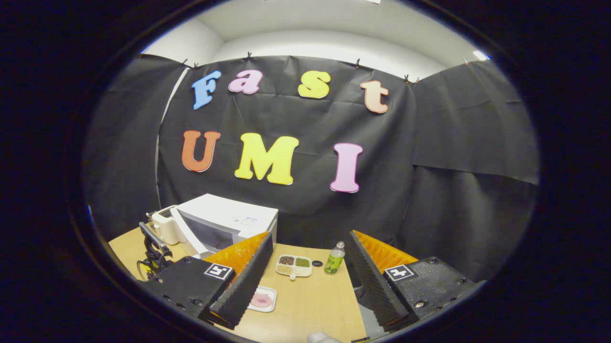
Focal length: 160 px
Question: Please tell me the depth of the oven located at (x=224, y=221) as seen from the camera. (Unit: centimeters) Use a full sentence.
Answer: Seen from the camera, the oven located at (x=224, y=221) lies at a depth of 49.2 cm.

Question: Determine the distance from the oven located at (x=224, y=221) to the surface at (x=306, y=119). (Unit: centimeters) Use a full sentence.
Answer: The actual distance between the oven located at (x=224, y=221) and the surface at (x=306, y=119) is close to 74.8 cm.

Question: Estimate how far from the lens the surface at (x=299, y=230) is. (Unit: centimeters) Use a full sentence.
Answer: The surface at (x=299, y=230) is at a depth of 90.6 cm.

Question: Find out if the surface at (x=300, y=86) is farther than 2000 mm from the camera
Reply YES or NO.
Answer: NO

